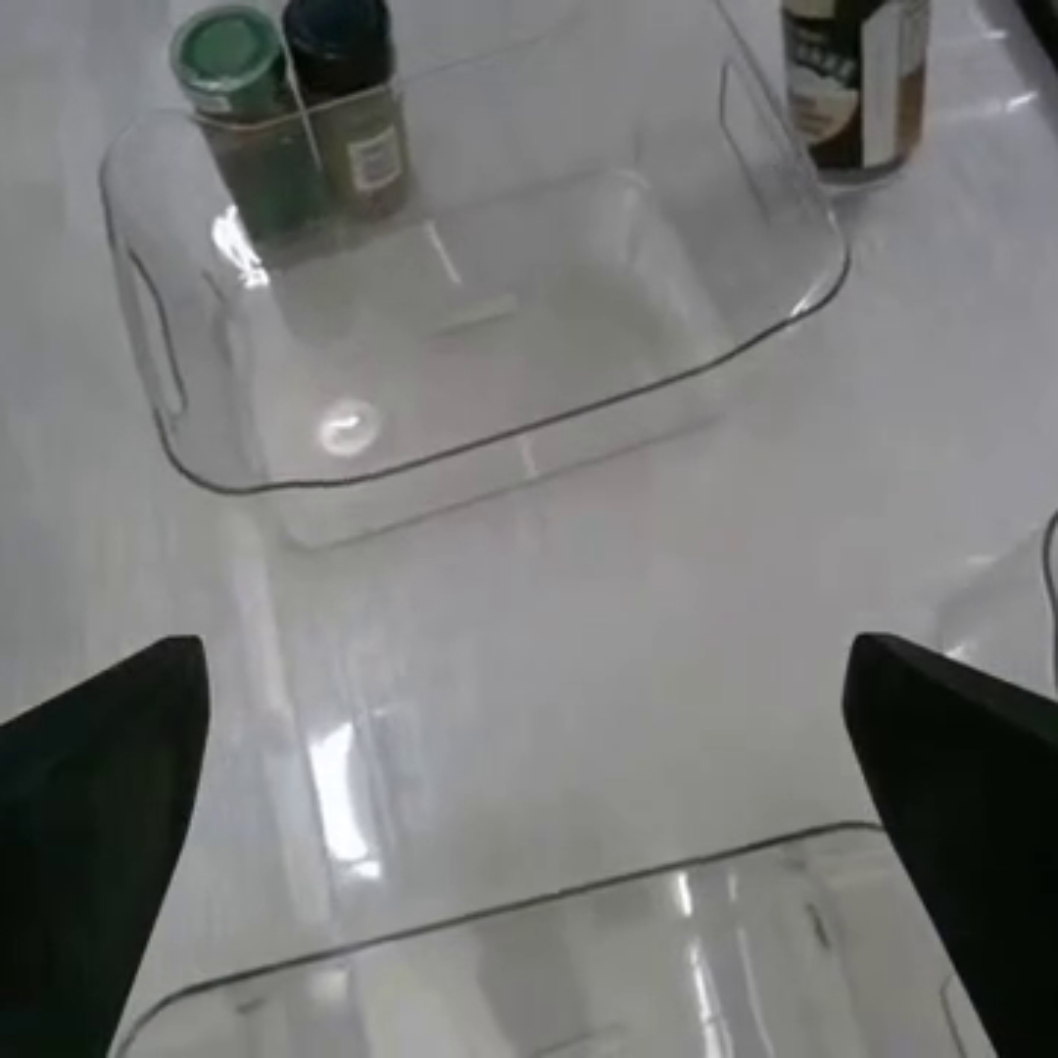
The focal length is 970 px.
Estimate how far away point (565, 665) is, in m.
0.406
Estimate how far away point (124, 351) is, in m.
0.464
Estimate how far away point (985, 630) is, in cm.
40.1
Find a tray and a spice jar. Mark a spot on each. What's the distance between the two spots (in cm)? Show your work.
Tray: at (401, 362), depth ≈ 45.4 cm
Spice jar: at (342, 57), depth ≈ 38.2 cm
Gap across the image ≈ 11.1 cm
Depth gap = 45.4 − 38.2 = 7.2 cm
Total distance = √(gap across the image² + depth gap²) = √(11.1² + 7.2²) = 13.2 cm
